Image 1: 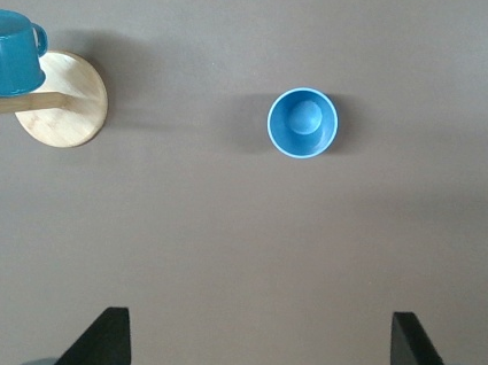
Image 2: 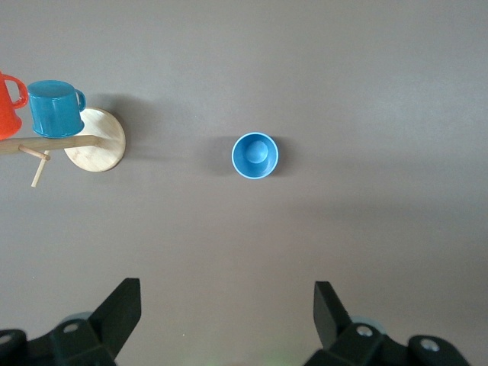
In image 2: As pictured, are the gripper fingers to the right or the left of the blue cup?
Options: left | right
right
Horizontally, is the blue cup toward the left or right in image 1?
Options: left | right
left
